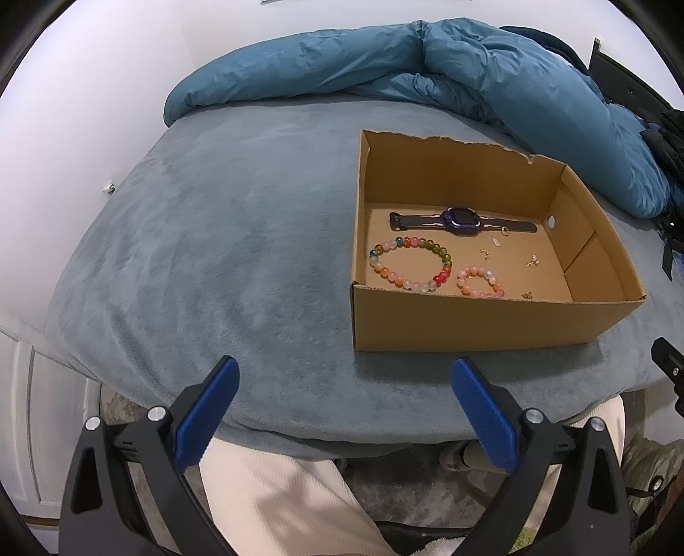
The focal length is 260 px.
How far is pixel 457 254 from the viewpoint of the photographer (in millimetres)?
310

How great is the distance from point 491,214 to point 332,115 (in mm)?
441

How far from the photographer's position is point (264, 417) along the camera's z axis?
21.6 cm

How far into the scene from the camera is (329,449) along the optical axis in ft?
0.802

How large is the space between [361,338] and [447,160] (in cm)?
24.6

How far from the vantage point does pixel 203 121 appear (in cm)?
59.2

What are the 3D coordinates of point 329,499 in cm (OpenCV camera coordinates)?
(-1.4, 23.7, 22.3)

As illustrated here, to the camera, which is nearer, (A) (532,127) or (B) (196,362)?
(B) (196,362)

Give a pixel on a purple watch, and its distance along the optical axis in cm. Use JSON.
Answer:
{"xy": [461, 219], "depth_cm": 32.2}

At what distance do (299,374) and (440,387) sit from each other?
132mm

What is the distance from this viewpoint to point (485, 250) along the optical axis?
1.013ft

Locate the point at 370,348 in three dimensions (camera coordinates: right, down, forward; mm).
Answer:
(26, 56, 237)

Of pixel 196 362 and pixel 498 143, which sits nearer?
pixel 196 362

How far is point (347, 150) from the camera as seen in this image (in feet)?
1.428

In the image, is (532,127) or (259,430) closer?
(259,430)

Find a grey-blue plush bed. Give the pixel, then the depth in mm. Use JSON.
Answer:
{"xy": [239, 264], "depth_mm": 305}

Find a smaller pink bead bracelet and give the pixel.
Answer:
[479, 282]

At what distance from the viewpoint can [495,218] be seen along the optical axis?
1.095ft

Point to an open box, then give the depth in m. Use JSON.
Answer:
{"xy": [483, 318], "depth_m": 0.176}

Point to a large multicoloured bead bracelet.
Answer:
(409,264)

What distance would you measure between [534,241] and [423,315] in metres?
0.280

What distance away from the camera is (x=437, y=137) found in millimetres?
265
